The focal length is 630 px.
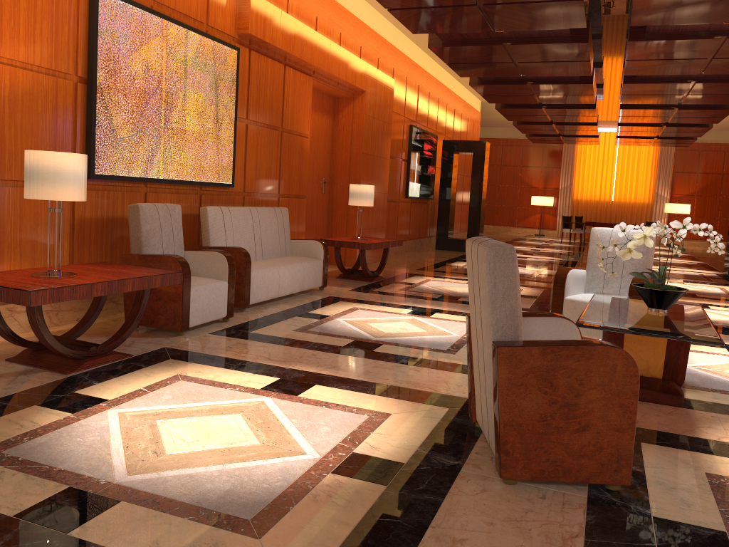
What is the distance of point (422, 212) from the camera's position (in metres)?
13.8

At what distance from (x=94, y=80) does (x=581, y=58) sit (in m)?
6.87

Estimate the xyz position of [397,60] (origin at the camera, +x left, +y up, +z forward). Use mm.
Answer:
(-604, 3429, 11508)

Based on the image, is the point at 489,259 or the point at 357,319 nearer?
the point at 489,259

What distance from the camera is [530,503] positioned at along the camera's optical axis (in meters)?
2.39

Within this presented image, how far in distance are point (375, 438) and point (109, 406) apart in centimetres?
134

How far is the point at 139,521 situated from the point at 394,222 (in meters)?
10.2

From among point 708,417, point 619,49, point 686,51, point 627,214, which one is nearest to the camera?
point 708,417

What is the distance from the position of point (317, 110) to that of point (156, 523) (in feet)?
25.8

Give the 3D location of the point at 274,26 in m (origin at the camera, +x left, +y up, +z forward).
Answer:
(1.00, 2.46, 7.02)

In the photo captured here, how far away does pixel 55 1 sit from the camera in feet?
14.7

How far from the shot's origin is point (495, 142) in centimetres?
2527

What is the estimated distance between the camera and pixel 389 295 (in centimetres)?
724

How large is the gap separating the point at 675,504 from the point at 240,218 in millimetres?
4821

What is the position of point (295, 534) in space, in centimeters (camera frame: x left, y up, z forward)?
(23, -94, 207)

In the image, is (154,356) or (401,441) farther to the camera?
(154,356)

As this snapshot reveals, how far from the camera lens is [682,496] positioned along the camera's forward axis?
252 cm

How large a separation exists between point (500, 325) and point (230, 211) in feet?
13.8

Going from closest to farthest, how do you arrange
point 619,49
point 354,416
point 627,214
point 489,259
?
point 489,259
point 354,416
point 619,49
point 627,214

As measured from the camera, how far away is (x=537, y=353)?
2.44 meters

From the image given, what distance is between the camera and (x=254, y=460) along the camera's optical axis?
2.63 metres

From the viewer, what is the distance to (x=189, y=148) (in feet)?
19.5

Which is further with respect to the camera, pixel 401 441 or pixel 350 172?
pixel 350 172
